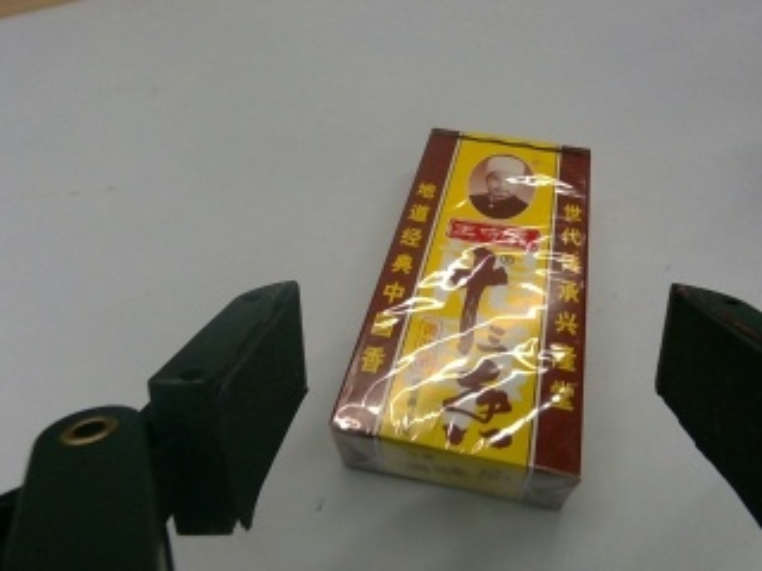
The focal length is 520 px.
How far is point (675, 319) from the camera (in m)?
0.090
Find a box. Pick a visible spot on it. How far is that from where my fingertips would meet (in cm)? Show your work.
Where the fingertips would meet: pixel (475, 320), depth ~ 11.4 cm
Box: pixel (458, 410), depth ~ 12.3 cm
Ahead = object depth - fingertip depth = 12.3 - 11.4 = 0.9 cm
Right of the fingertips ~ -0.3 cm
Down from the fingertips ~ 2.2 cm
Total distance = sqrt(ahead**2 + right**2 + down**2) = sqrt(0.9**2 + (-0.3)**2 + 2.2**2) = 2.4 cm
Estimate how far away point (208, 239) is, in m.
0.188
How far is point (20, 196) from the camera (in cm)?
20.1
